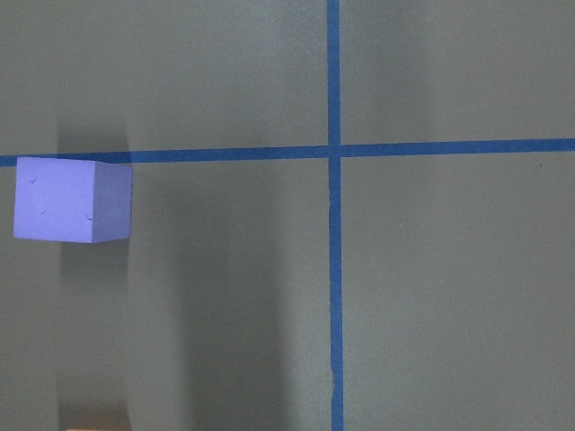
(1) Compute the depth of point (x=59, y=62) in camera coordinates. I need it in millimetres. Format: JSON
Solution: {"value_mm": 363}
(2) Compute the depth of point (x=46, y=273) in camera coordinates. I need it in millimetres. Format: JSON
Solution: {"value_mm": 366}
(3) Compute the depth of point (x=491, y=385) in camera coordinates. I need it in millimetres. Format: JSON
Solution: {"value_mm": 338}
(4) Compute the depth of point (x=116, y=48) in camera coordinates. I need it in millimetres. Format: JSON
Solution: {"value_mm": 359}
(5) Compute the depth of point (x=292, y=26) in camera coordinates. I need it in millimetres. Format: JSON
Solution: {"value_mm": 347}
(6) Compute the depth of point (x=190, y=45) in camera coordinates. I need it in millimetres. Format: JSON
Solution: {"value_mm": 354}
